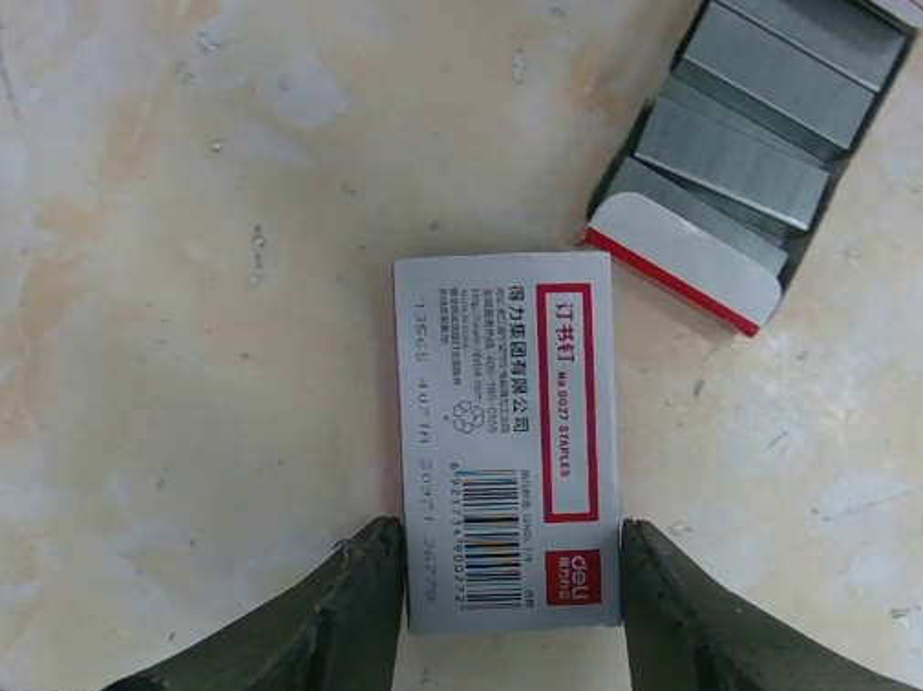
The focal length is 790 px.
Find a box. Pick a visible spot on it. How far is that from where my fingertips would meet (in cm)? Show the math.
Where the fingertips would meet: at (510, 541), depth ≈ 14.9 cm
Box: at (505, 339), depth ≈ 14.1 cm
Forward = object depth - fingertip depth = 14.1 - 14.9 = -0.8 cm
Right of the fingertips ≈ -0.1 cm
Down from the fingertips ≈ -3.7 cm
Total distance = √(forward² + right² + down²) = √((-0.8)² + (-0.1)² + (-3.7)²) = 3.8 cm
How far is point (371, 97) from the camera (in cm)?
15.0
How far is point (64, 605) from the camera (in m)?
0.148
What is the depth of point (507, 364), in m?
0.141
